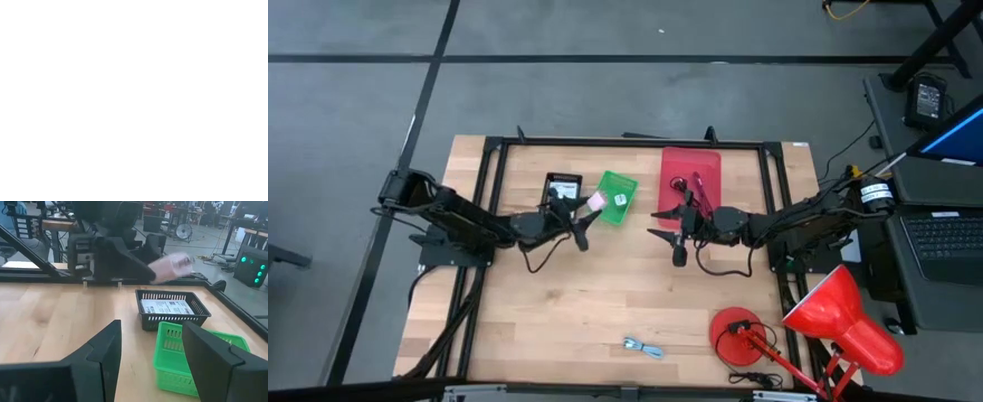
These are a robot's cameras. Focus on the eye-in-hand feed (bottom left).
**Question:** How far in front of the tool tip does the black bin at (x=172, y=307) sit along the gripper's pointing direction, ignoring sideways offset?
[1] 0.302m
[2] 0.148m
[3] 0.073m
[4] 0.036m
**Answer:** 1

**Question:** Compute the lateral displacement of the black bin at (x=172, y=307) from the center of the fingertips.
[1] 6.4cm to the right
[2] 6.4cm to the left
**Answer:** 1

